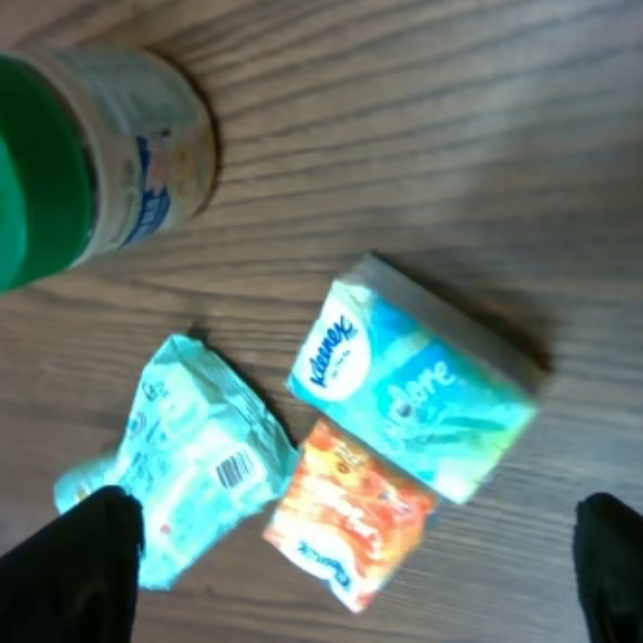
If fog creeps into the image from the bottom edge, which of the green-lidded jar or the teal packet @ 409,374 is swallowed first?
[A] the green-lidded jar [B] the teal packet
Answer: [B] the teal packet
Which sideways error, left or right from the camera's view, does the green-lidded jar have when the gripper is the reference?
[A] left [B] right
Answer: [A] left
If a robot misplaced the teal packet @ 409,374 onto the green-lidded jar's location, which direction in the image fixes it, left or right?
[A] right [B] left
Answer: [A] right
